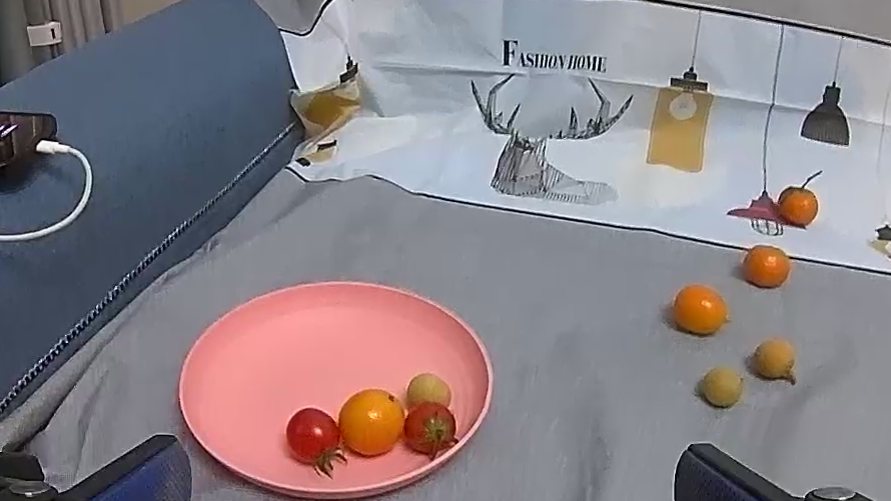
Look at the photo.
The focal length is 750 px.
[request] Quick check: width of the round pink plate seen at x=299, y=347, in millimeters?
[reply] 197 millimeters
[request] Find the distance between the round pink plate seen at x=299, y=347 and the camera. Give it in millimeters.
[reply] 514 millimeters
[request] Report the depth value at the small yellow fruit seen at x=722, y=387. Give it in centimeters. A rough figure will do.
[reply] 47 centimeters
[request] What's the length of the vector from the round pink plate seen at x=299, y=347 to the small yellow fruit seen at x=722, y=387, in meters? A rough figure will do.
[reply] 0.29 meters
